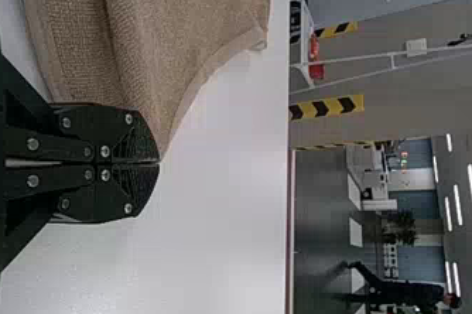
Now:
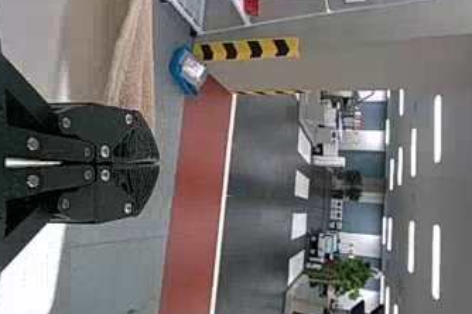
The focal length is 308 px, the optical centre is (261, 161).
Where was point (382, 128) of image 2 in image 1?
[429, 165]
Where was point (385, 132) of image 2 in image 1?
[433, 169]
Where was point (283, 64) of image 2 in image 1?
[347, 119]
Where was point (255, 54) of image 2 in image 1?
[320, 113]
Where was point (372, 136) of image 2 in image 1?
[419, 174]
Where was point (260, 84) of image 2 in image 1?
[323, 139]
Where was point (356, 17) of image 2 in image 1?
[421, 70]
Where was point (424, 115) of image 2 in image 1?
out of view
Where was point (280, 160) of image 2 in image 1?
[334, 210]
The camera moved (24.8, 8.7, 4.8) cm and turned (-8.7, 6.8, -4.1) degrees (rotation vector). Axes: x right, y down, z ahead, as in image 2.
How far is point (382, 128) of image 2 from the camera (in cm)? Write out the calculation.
Same point in image 1: (429, 165)
Lens distortion: small
With the camera's turn undone = (429, 165) rotated by (8.7, -6.8, 4.1) degrees = (386, 129)
Disparity in x = 386 - 382 = 4 px, too small to triangulate
Depth ~ 1270.2 cm
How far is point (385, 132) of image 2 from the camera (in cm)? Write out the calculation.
Same point in image 1: (433, 169)
Lens distortion: small
With the camera's turn undone = (433, 169) rotated by (8.7, -6.8, 4.1) degrees = (389, 133)
Disparity in x = 389 - 385 = 4 px, too small to triangulate
Depth ~ 1267.4 cm
